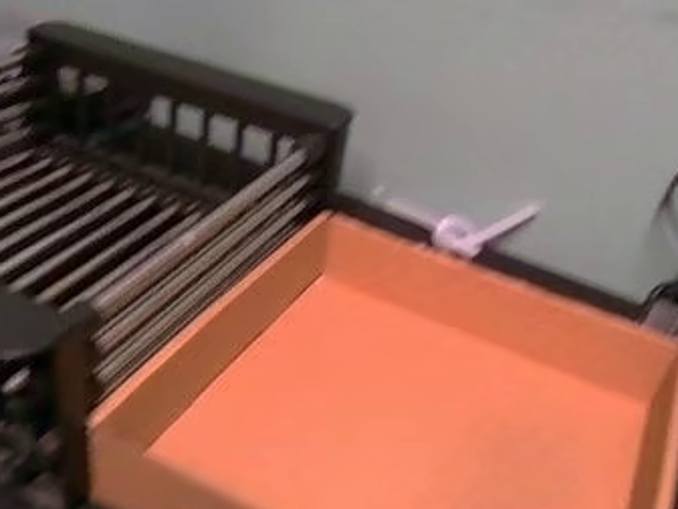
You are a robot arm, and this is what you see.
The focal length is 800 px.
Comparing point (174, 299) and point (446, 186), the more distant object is point (446, 186).
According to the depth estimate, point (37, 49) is 48.8 cm from the camera.
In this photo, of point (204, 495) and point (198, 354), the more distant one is point (198, 354).
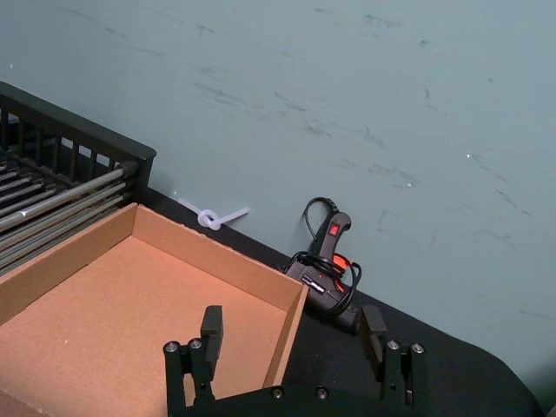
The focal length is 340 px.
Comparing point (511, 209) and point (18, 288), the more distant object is point (511, 209).
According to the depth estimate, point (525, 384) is 39.9 cm from the camera.
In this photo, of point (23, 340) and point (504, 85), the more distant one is point (504, 85).
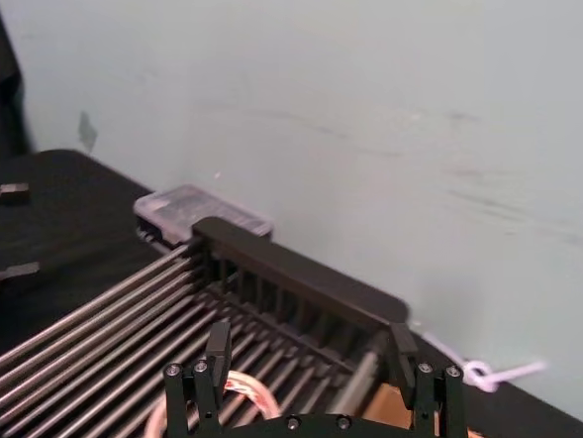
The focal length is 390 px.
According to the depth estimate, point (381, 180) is 35.2 cm from the camera.
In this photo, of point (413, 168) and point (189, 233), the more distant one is point (189, 233).
